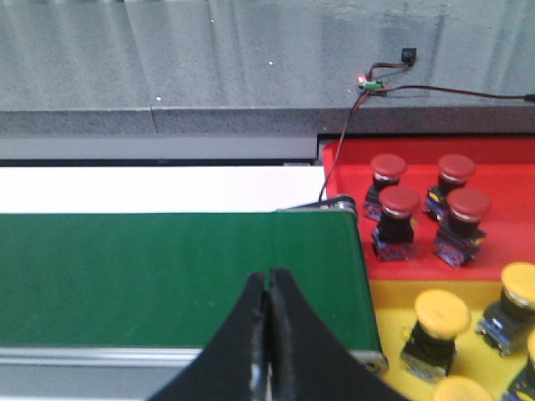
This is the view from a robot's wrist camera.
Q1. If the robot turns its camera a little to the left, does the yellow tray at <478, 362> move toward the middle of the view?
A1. no

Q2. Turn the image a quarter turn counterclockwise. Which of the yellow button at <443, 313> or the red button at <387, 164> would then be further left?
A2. the red button

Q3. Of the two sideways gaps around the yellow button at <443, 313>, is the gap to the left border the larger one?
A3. yes

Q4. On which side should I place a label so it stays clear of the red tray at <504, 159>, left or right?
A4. left

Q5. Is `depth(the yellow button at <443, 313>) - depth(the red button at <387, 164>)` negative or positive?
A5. negative

